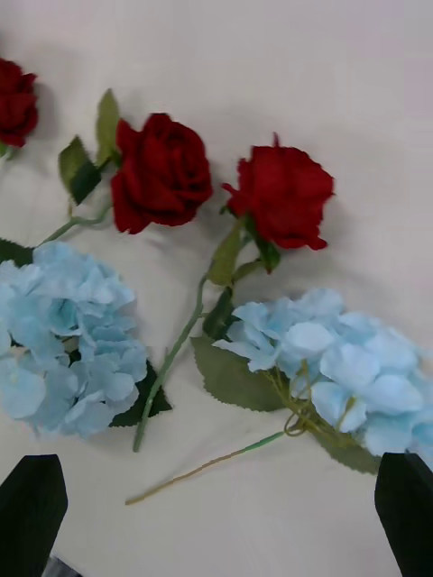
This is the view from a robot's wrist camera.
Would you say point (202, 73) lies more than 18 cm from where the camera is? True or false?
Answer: true
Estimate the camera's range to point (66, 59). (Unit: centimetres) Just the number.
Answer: 34.4
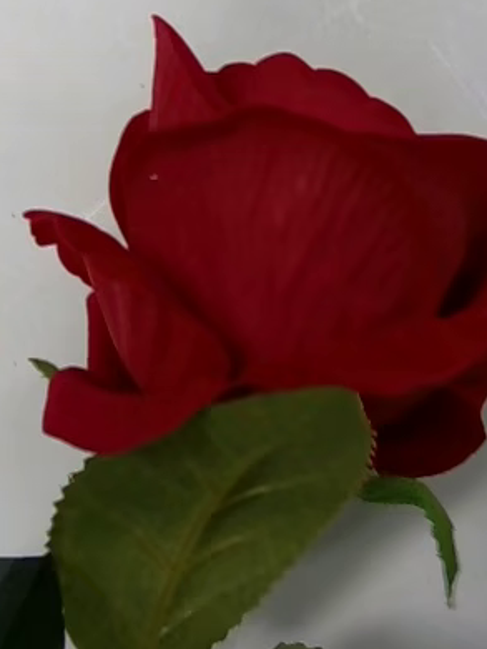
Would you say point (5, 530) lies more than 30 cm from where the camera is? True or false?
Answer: false
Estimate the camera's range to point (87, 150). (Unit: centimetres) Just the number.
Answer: 16.0
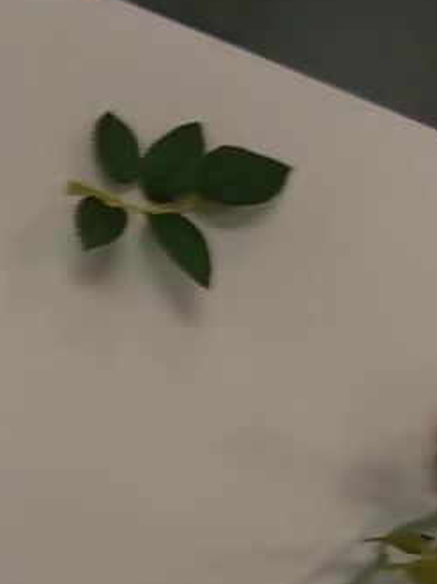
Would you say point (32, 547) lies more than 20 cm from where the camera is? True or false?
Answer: true
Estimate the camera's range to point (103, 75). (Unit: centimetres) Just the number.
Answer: 41.8
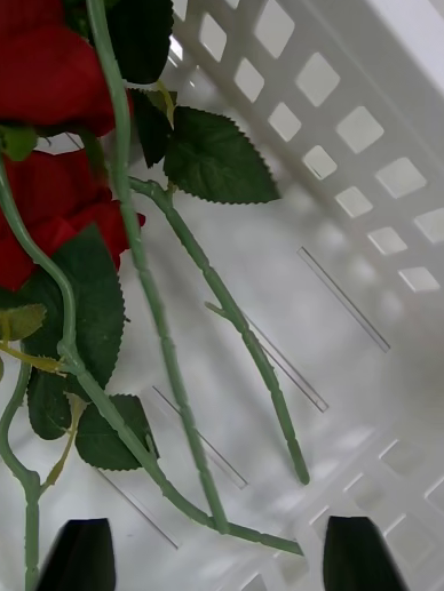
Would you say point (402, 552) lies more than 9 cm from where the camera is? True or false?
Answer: true
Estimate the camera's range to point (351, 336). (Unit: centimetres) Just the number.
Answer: 24.1
